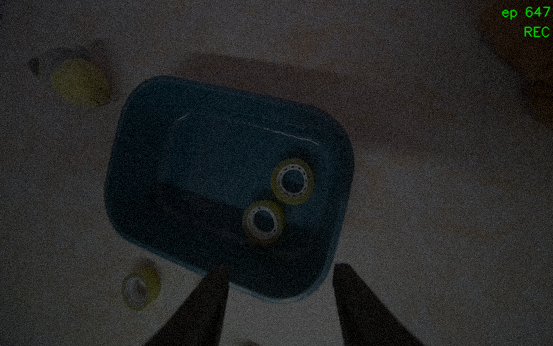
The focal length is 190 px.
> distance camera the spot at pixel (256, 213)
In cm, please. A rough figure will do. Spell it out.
twenty-four centimetres
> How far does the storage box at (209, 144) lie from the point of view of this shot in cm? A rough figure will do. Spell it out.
twenty-six centimetres
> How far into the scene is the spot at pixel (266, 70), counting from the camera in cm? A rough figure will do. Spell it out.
twenty-five centimetres
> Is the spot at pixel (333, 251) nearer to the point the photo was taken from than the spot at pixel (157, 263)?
yes
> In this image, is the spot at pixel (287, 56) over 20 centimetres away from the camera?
yes
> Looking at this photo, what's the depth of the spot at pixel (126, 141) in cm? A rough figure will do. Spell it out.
twenty-two centimetres
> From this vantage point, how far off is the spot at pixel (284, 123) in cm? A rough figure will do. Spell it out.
twenty-one centimetres
